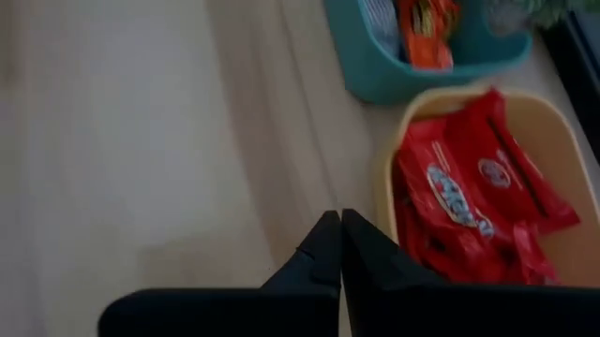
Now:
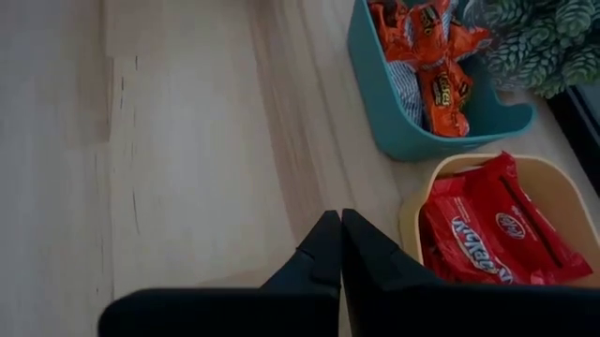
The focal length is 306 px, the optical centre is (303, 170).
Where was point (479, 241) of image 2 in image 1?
[458, 191]
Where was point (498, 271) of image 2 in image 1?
[477, 223]
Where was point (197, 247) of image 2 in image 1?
[136, 210]
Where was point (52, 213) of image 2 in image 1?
out of view
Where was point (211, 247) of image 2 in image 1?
[153, 209]
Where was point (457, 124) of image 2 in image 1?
[439, 59]
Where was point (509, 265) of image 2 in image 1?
[490, 217]
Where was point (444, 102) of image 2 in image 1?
[425, 31]
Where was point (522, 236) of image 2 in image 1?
[507, 184]
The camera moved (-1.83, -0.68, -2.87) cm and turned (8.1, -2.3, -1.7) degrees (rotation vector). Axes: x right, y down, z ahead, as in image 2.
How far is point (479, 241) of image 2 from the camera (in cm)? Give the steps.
Same point in image 1: (458, 191)
Lens distortion: small
Corrected for the turn = (458, 191) rotated by (-8.1, 2.3, 1.7) degrees = (476, 241)
Shift in x = 476 − 479 = -3 px, too small to triangulate
Depth ≈ 17.6 cm
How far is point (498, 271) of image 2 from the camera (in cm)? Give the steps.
Same point in image 1: (477, 223)
Lens distortion: small
Corrected for the turn = (477, 223) rotated by (-8.1, 2.3, 1.7) degrees = (498, 277)
Shift in y = 277 − 271 = 6 px, too small to triangulate
Depth ≈ 17.0 cm
